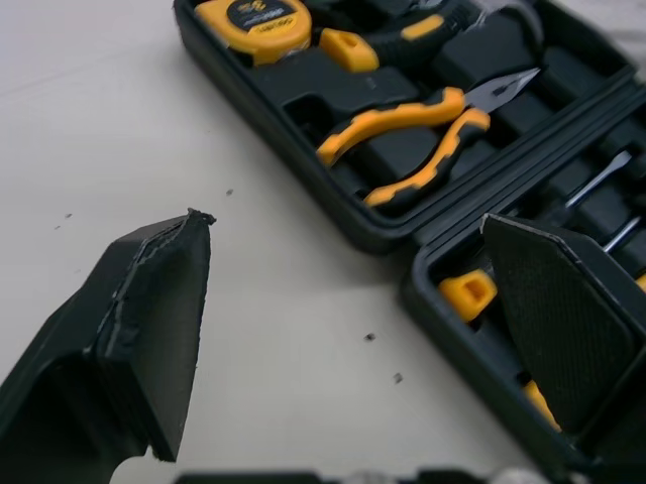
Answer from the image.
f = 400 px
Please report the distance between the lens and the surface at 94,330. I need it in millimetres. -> About 55 millimetres.
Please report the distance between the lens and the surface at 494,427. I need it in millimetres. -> About 161 millimetres.
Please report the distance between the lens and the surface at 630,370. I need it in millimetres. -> About 58 millimetres.
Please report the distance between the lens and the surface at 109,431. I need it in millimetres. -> About 60 millimetres.
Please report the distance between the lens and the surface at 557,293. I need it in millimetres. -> About 70 millimetres.
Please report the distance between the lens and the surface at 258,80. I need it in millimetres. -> About 207 millimetres.
